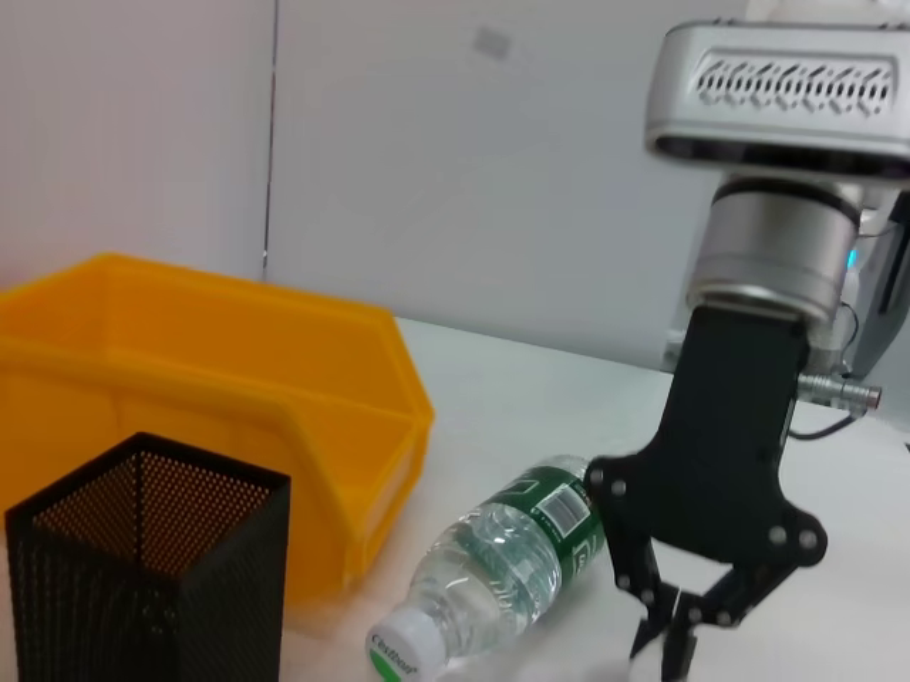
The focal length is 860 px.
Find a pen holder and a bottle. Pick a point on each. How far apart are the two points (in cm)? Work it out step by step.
Pen holder: pixel (142, 569), depth ≈ 27.4 cm
Bottle: pixel (498, 569), depth ≈ 39.4 cm
Gap across the image ≈ 12.3 cm
Depth gap = 39.4 − 27.4 = 12.0 cm
Distance = √(gap across the image² + depth gap²) = √(12.3² + 12.0²) = 17.2 cm
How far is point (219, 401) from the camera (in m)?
0.379
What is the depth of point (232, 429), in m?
0.384
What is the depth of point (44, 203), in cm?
52.5
